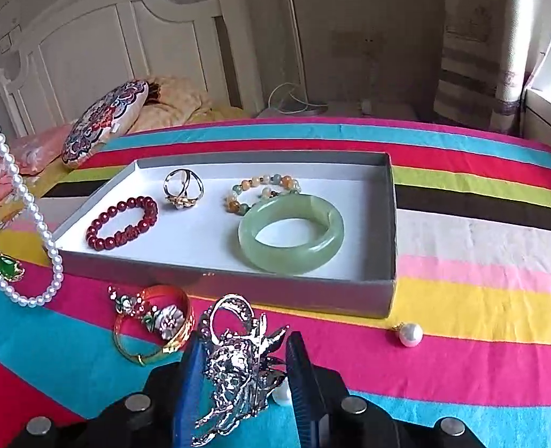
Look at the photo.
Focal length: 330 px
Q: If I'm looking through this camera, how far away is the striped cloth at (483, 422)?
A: 4.8 inches
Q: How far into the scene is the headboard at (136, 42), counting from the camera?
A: 43.3 inches
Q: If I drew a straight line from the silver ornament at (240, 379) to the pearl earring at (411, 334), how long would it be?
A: 4.1 inches
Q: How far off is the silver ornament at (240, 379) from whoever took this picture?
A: 4.3 inches
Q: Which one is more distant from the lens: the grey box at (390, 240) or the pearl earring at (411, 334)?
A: the grey box
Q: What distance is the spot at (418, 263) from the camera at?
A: 8.7 inches
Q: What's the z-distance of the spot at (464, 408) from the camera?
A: 5.1 inches
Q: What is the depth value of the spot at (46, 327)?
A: 8.1 inches
